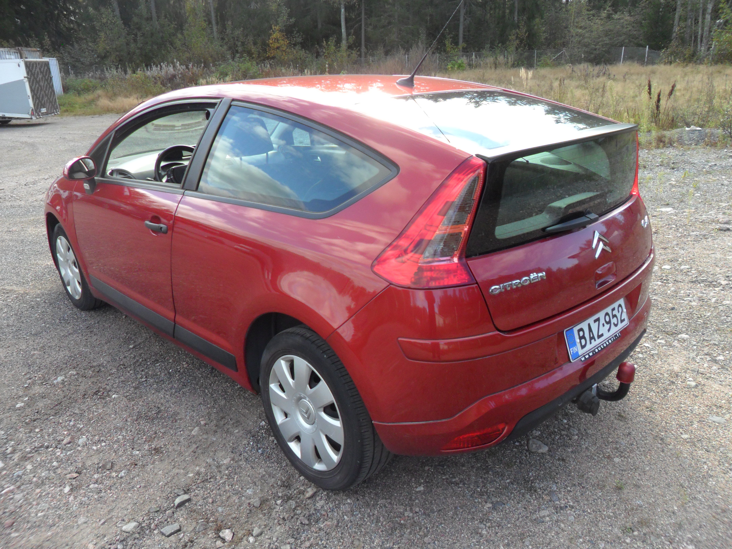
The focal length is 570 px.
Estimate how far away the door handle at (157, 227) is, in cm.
264.2
